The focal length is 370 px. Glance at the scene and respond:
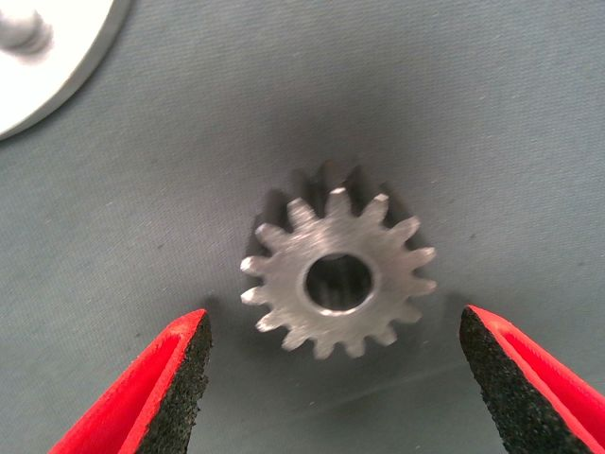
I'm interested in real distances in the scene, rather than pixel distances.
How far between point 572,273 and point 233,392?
11.4cm

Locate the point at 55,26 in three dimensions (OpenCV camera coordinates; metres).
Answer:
(-0.050, -0.041, 0.072)

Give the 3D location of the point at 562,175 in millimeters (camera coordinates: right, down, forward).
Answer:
(69, -16, 96)

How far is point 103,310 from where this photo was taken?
0.356 feet

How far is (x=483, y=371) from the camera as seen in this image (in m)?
0.087

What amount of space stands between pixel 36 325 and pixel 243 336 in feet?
0.207

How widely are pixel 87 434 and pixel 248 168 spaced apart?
6.4 cm

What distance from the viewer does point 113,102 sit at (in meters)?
0.085

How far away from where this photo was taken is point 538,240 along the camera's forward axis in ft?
0.341

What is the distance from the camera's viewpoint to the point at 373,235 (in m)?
0.075

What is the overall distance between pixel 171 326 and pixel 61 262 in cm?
4.1

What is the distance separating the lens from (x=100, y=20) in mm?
73

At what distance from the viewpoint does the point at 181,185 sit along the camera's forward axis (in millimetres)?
94

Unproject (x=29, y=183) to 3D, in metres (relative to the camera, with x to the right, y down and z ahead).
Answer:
(-0.071, -0.013, 0.092)

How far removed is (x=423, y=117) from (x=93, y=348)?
0.118 meters

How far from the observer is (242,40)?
0.263ft

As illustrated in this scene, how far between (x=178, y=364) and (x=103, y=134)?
0.189 ft

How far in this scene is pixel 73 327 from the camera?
11.0 centimetres

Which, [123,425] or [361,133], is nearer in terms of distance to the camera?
[123,425]

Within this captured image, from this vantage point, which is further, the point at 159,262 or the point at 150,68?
the point at 159,262
